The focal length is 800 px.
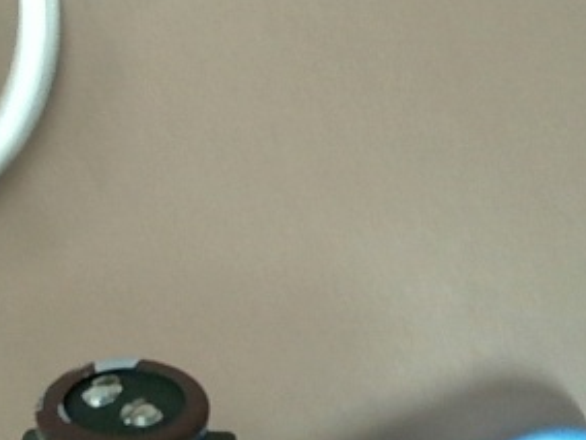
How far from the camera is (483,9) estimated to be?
0.307 m

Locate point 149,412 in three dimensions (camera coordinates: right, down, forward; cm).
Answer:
(-2.4, 3.2, 13.1)

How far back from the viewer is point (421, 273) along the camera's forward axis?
0.322 metres

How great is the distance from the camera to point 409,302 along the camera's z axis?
0.323 meters

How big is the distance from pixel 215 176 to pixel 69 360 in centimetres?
9.4

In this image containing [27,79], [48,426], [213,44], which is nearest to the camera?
[48,426]

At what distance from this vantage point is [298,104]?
1.000ft

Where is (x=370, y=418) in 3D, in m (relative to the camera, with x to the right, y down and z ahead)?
(0.030, 0.079, 0.330)

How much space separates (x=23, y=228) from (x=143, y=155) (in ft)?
0.180

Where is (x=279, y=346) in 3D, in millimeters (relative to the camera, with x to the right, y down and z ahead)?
(-6, 50, 320)

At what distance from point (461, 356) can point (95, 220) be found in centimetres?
15.4

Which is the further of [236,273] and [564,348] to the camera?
[564,348]

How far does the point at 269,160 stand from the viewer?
1.007ft

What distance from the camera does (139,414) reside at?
13.1 cm

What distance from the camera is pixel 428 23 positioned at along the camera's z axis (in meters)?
0.305

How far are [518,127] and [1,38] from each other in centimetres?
19.8

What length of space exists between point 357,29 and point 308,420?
0.154 m

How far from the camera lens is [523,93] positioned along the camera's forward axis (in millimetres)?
314

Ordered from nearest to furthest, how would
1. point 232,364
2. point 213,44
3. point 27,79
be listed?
1. point 27,79
2. point 213,44
3. point 232,364

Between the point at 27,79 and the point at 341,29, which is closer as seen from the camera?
the point at 27,79

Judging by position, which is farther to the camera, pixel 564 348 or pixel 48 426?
pixel 564 348

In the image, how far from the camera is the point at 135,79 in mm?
296

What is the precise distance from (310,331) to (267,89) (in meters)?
0.096
